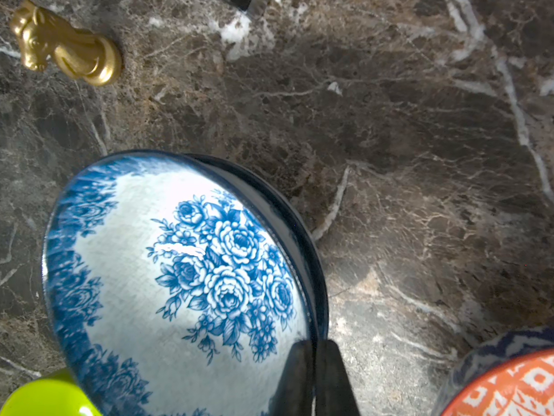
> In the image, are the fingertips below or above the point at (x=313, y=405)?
Above.
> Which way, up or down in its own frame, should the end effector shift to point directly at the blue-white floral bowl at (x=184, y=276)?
Down.
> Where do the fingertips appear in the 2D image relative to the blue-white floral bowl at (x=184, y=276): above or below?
Below.
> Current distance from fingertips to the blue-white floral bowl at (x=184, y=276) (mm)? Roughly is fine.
Roughly 87 mm.
